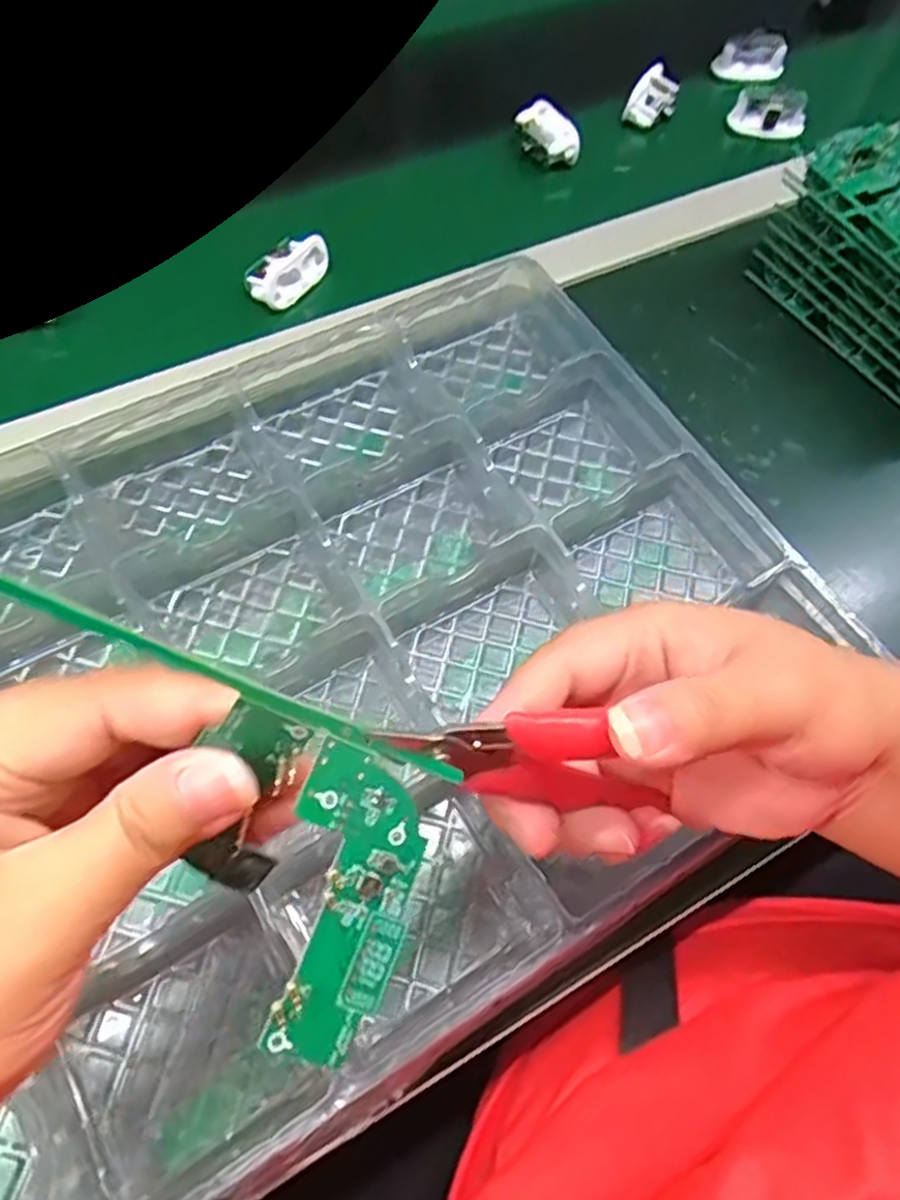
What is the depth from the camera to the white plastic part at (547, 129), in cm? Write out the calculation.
Edges: (547, 99), (547, 168)
Physical size across the line of sight ≈ 5.1 cm
Apparent size = 168 - 99 = 69 px
Focal length ≈ 730 px
Distance from the camera = focal length * physical size / apparent size = 730 * 5.1 / 69 = 54.0 cm
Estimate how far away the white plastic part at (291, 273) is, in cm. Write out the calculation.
Edges: (253, 300), (324, 239)
Physical size across the line of sight ≈ 6.1 cm
Apparent size = sqrt((324 - 253)^2 + (300 - 239)^2) = 94 px
Distance from the camera = focal length * physical size / apparent size = 730 * 6.1 / 94 = 47.4 cm
